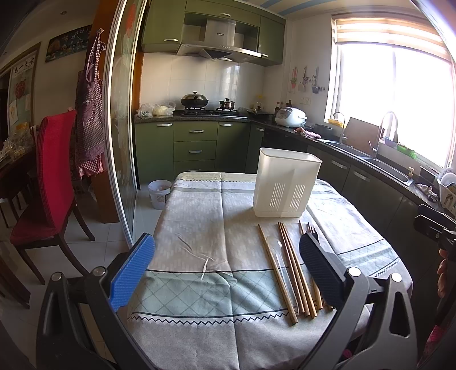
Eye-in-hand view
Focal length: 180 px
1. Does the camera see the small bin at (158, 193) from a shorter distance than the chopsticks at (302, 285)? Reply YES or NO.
NO
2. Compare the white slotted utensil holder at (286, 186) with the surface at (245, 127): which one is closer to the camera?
In the comparison between the white slotted utensil holder at (286, 186) and the surface at (245, 127), the closer to the camera is the white slotted utensil holder at (286, 186).
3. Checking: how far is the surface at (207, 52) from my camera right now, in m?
The depth of the surface at (207, 52) is 1.585 m.
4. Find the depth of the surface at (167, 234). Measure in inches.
From the viewpoint of this photo, the surface at (167, 234) is 13.2 in away.
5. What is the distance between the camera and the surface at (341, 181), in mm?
The surface at (341, 181) is at a depth of 951 mm.
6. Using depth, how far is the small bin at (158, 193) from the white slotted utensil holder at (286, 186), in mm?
A straight line from the small bin at (158, 193) to the white slotted utensil holder at (286, 186) would be 1328 mm long.
